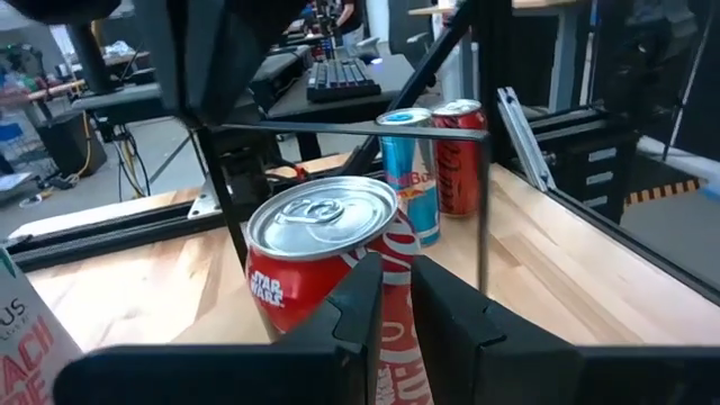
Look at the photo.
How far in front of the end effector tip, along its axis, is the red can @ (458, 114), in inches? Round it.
11 inches.

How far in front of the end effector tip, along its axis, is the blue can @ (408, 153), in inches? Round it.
9 inches.

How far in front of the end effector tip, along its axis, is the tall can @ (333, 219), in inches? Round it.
1 inch.

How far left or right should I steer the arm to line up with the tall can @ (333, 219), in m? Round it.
0.02 meters to the left.

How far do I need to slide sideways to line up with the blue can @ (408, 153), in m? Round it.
0.03 meters to the right.

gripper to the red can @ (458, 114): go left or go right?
Right.

